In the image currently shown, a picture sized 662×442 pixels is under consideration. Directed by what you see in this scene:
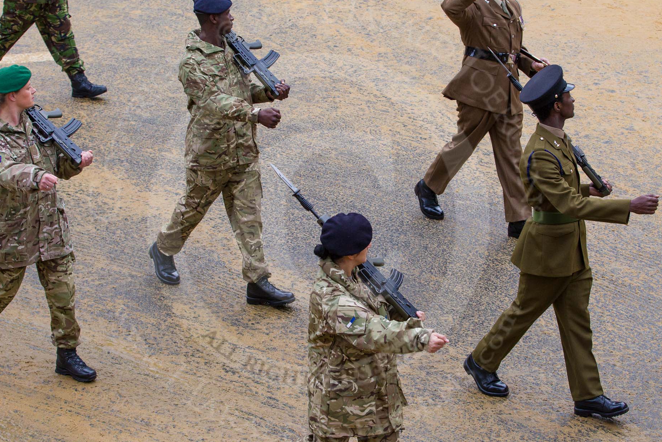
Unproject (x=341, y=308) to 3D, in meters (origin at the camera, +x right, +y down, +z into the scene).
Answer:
(0.05, 0.37, 6.83)

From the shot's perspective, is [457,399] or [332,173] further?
[332,173]

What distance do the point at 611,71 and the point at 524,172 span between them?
29.6ft

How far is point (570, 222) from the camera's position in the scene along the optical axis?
30.3 ft

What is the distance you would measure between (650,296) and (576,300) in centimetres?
253

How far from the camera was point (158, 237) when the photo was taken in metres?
11.6

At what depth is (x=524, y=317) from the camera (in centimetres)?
952

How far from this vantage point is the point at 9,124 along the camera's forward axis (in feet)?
29.2

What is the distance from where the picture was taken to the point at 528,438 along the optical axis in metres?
9.18

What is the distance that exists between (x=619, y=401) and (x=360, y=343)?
3.37m

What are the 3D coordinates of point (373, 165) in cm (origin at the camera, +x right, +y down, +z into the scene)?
(39, -51, 1473)

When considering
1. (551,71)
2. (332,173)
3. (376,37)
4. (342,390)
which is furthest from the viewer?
(376,37)

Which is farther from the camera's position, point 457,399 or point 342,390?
point 457,399

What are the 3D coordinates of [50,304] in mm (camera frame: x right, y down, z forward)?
(-1660, 492, 9456)

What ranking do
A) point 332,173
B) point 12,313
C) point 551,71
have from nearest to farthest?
point 551,71 → point 12,313 → point 332,173

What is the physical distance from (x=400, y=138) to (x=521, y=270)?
6.20 m

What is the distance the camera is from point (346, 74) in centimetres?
1763

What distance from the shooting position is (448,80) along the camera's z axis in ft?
57.8

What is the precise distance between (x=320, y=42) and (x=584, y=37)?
125 inches

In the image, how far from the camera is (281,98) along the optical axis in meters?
11.0

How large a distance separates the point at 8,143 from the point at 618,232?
6.07 m

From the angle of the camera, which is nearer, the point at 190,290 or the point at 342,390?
the point at 342,390

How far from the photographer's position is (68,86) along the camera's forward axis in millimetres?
17086
